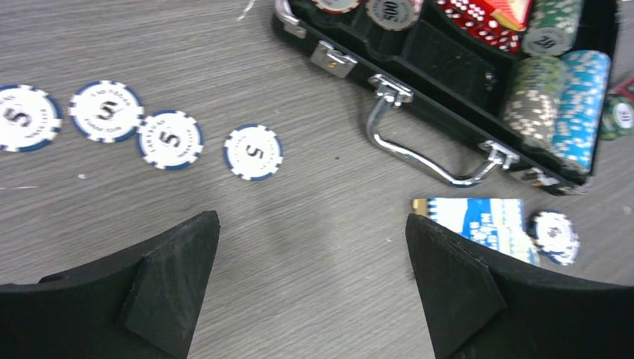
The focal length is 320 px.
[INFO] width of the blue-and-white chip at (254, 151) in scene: 40 millimeters
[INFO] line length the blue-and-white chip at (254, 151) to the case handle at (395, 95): 108 millimeters
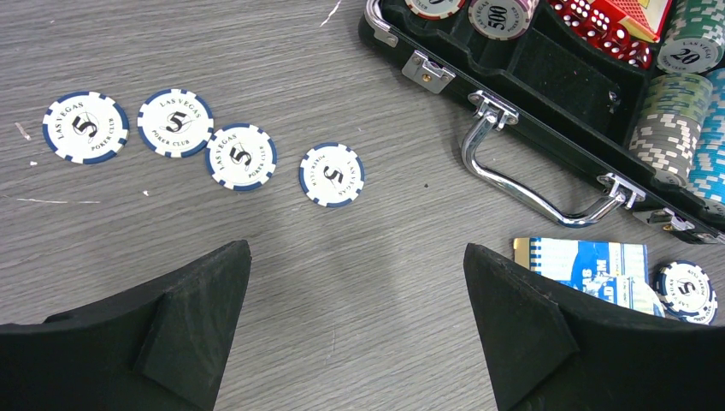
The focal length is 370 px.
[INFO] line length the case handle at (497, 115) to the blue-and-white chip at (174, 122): 191 millimeters
